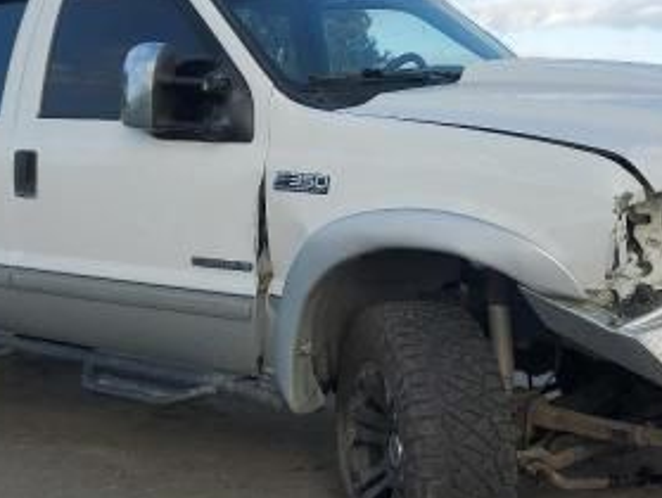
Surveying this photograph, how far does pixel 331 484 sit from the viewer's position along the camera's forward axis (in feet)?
16.8

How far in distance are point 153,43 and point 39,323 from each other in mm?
1359

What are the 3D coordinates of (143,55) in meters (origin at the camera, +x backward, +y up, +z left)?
(-4.26, 0.62, 0.60)

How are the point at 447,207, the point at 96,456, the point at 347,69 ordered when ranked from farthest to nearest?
the point at 96,456 > the point at 347,69 > the point at 447,207

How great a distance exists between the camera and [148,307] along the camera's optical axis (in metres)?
4.69

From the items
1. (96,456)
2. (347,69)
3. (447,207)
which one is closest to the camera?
(447,207)

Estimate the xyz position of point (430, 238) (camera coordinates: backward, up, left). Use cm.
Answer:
(-380, 3, -29)

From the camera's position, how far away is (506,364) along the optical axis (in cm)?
407

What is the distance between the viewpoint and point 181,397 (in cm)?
454

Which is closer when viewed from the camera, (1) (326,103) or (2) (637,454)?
(1) (326,103)

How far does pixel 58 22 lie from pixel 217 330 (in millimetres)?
1486

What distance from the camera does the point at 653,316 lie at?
11.4 ft

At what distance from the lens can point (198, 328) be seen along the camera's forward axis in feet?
15.0

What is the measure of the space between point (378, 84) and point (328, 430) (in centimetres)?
200

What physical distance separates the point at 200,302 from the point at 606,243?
1562 millimetres

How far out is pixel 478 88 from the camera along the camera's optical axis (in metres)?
4.23

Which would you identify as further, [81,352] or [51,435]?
[51,435]

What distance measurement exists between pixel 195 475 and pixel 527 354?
1497 millimetres

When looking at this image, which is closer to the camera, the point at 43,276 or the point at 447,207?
the point at 447,207

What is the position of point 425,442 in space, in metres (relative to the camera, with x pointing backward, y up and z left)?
(-3.75, -0.54, -0.27)

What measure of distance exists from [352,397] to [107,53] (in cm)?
169

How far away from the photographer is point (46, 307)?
5.10m

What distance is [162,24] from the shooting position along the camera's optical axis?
480 centimetres
